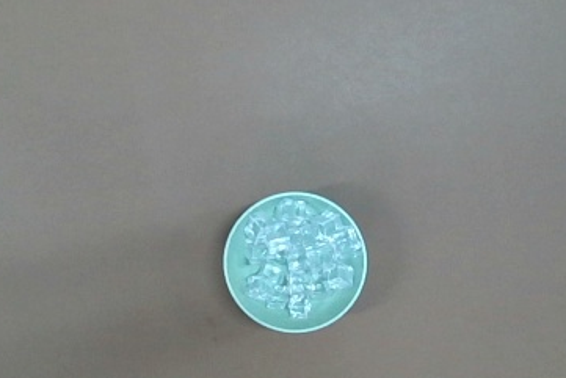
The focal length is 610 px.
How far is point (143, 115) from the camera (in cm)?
60.8
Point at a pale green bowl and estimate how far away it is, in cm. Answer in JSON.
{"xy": [330, 309], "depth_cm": 58.2}
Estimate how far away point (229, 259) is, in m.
0.579
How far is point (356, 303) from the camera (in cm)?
62.5
